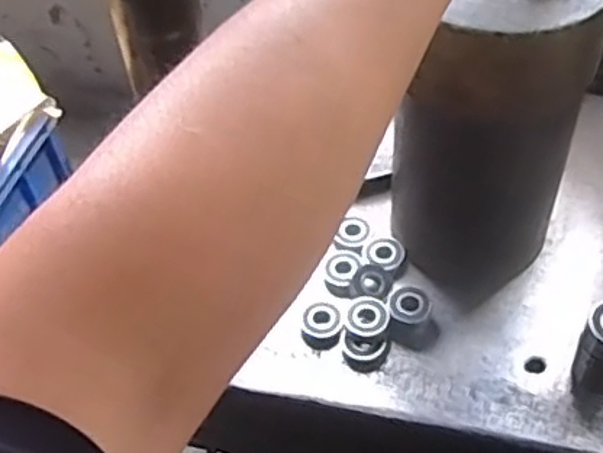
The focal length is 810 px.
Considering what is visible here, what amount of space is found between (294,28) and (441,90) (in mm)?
229

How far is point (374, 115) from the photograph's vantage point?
1.050ft

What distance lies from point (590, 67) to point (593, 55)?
11 millimetres

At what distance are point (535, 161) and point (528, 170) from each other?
0.01m

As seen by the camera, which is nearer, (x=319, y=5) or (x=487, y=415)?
(x=319, y=5)

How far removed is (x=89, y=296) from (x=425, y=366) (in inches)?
15.87

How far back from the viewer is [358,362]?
1.983 ft

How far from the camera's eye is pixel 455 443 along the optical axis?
32.70 inches

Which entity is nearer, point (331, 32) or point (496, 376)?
point (331, 32)

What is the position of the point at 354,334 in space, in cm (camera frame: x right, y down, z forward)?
(4.0, 8.2, 60.8)

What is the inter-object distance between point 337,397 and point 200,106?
14.20 inches

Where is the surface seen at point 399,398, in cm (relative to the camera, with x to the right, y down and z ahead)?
(7.2, 12.6, 59.1)

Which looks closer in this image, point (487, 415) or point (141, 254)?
point (141, 254)

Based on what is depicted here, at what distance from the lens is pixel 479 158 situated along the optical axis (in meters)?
0.59

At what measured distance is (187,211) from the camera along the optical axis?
0.26m

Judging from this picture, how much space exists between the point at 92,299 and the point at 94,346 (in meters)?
0.01

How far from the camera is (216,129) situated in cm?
26.8

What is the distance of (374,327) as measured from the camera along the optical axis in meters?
0.61

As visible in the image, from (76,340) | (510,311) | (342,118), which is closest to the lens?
(76,340)

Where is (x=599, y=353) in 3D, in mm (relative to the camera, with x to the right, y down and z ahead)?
(210, 90, 562)

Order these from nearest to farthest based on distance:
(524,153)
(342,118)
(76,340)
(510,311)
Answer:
(76,340) < (342,118) < (524,153) < (510,311)

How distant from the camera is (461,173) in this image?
60.7cm

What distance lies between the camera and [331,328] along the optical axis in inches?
24.30
